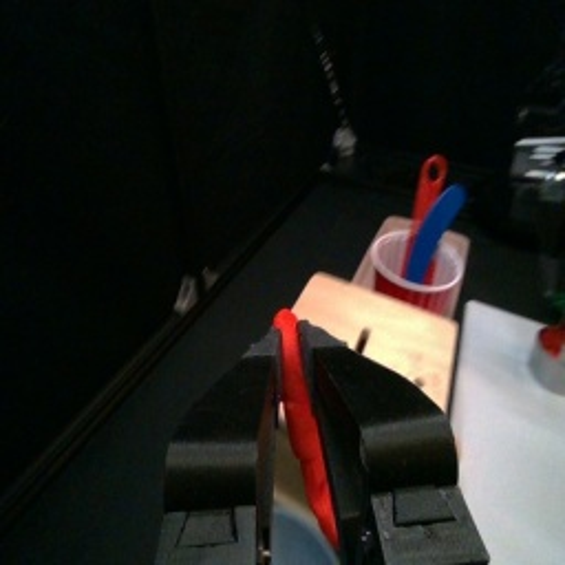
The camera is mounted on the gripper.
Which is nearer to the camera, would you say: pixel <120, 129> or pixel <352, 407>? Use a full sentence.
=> Of pixel <352, 407> and pixel <120, 129>, the one nearer the lens is pixel <352, 407>.
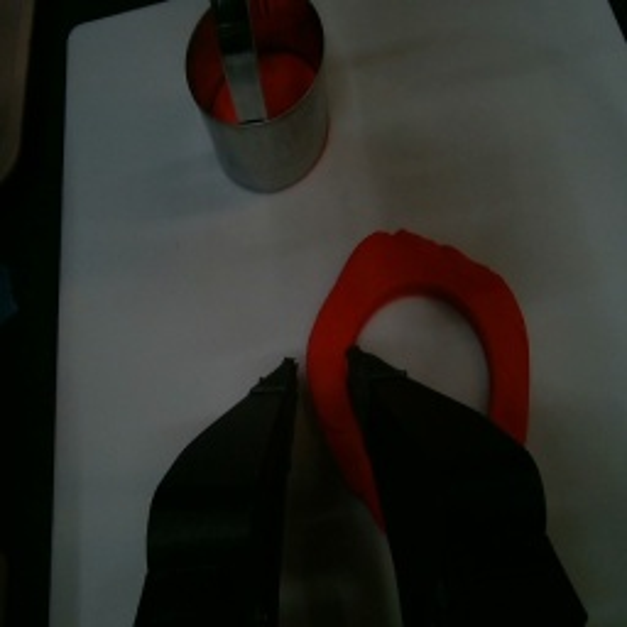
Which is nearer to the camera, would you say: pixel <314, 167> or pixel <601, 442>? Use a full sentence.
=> Of pixel <601, 442> and pixel <314, 167>, the one nearer the lens is pixel <601, 442>.
